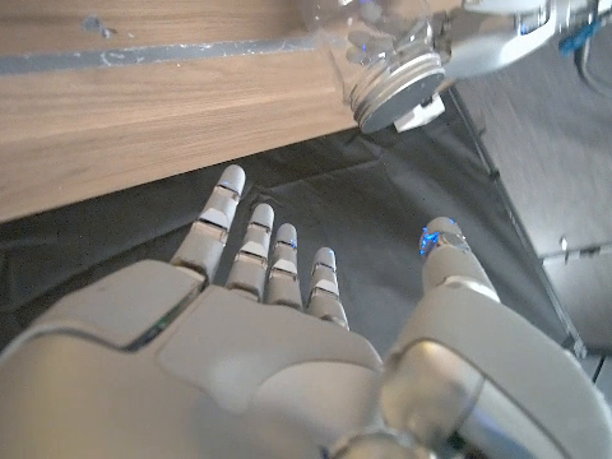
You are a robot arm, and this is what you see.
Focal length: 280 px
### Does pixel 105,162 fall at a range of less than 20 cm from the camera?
Nope.

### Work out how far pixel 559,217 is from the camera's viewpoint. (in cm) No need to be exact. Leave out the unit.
192

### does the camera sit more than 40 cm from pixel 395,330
Yep.

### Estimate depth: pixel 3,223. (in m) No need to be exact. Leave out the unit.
0.37

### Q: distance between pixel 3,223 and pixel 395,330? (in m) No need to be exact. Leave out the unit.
0.66

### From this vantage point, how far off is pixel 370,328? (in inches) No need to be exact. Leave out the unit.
23

